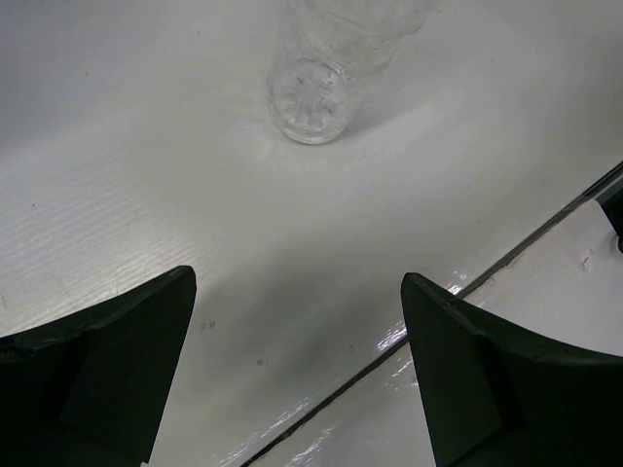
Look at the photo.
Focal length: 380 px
please estimate depth for the spot at pixel (25,436)
Give it in cm. No need to be exact. Say it as you would aloud. Seven centimetres
Which is closest to the camera between the spot at pixel (312,305) and the spot at pixel (19,405)? The spot at pixel (19,405)
Give an estimate of the distance between the spot at pixel (528,444) and the spot at pixel (312,305). Give it in cm. No need to be exact. Say it as you would aloud. Nineteen centimetres
Say which is more distant from the camera: the spot at pixel (592,47) or the spot at pixel (72,397). The spot at pixel (592,47)
Does the camera see the spot at pixel (528,444) from a shorter distance than the spot at pixel (492,153)? True or false? True
Kindly provide the distance between the spot at pixel (25,436) and the spot at pixel (592,47). Give it in cm. No need to be exact. Say it as you would aloud. Forty-seven centimetres
Between the spot at pixel (19,405) and the spot at pixel (492,153), what's the distance? Give it in cm. No need to be exact. Say it as you would aloud. Thirty-three centimetres
